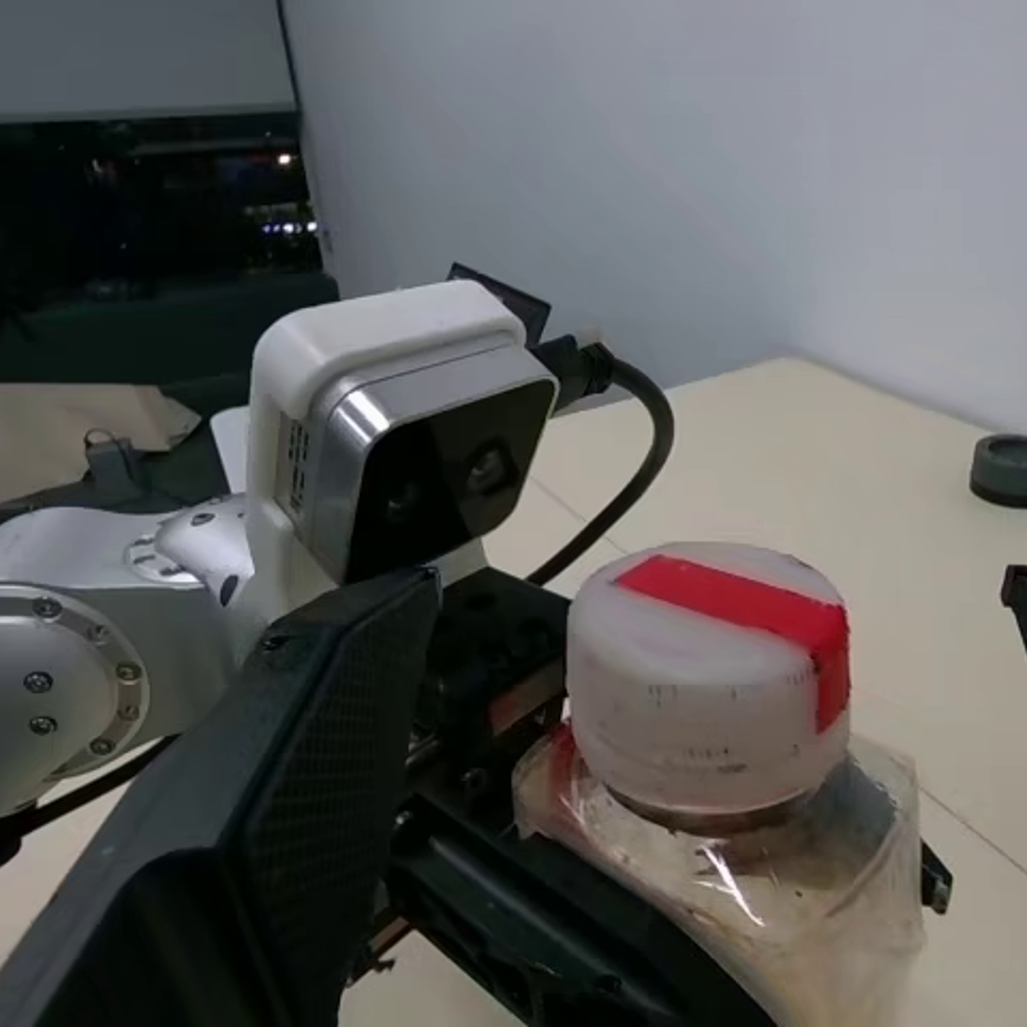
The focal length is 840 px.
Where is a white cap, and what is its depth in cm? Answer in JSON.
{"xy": [707, 647], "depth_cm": 9.7}
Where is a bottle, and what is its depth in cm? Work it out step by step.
Location: (702, 771)
Edges: (692, 935), (817, 573)
Size in pixels = sqrt((817 - 692)^2 + (935 - 573)^2) = 383 px
Physical size ≈ 4.8 cm
Depth = focal length * physical size / size in pixels = 840 * 4.8 / 383 = 10.5 cm
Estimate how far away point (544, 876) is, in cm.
11.4
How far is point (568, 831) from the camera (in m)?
0.119
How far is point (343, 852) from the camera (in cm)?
7.1
